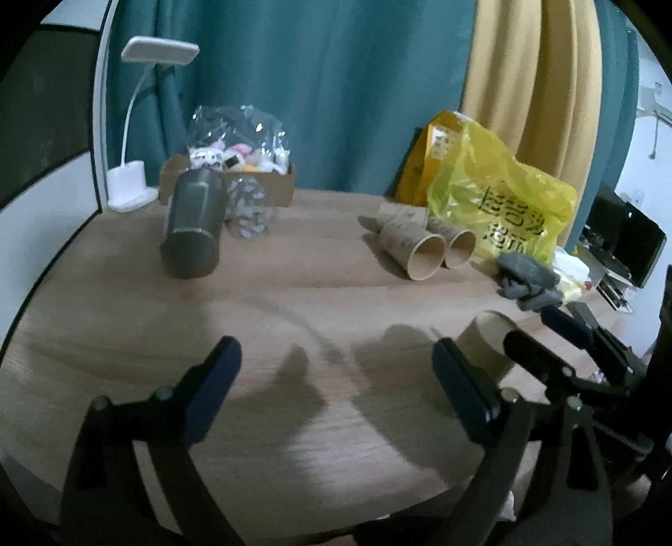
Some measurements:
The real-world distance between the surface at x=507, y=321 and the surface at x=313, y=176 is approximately 529 mm.
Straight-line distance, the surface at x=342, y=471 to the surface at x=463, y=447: 109 mm.
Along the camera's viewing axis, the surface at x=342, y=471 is 144 mm out.
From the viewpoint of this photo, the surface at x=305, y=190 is 574 mm away.
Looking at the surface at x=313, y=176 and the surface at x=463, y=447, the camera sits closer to the surface at x=463, y=447.
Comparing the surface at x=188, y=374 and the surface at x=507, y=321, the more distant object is the surface at x=507, y=321.
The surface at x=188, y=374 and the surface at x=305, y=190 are 543 mm apart.
